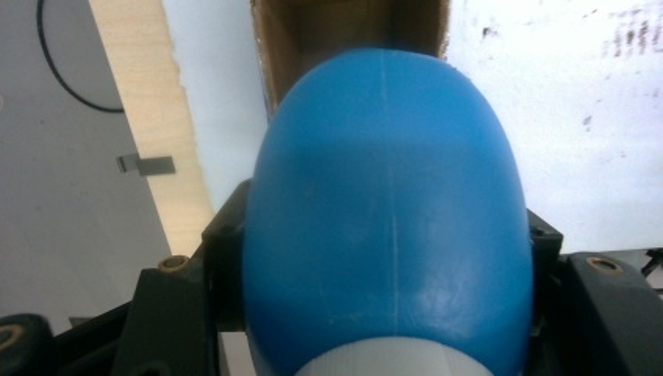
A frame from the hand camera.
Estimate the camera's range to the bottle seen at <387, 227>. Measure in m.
Maybe 0.062 m.
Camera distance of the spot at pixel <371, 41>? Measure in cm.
Approximately 32.0 cm.
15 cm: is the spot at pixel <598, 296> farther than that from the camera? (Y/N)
N
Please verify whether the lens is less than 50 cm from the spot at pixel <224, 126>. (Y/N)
Y
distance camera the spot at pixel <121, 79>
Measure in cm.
Roughly 36.1 cm.
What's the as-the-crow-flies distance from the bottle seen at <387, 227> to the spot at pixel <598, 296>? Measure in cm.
Roughly 4.0 cm in a straight line.
